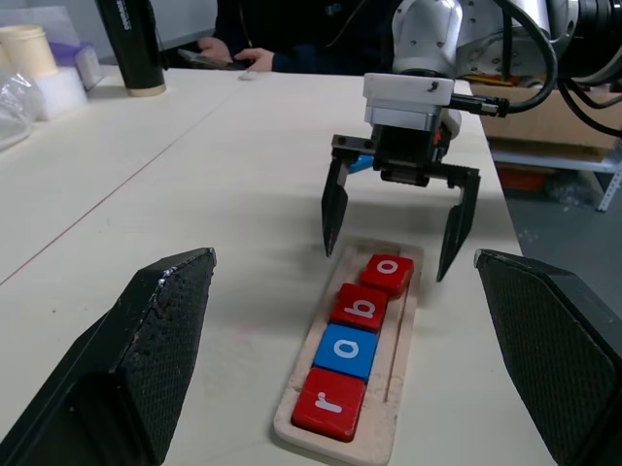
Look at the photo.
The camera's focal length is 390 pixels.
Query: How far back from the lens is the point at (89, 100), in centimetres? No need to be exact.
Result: 67 centimetres
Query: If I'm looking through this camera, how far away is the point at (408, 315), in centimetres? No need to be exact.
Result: 26 centimetres
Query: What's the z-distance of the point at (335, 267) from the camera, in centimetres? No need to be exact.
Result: 30 centimetres
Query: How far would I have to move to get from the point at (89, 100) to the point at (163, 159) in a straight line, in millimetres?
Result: 335 millimetres
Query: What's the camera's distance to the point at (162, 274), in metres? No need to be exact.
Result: 0.07 metres
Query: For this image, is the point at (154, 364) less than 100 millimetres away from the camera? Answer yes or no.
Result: yes
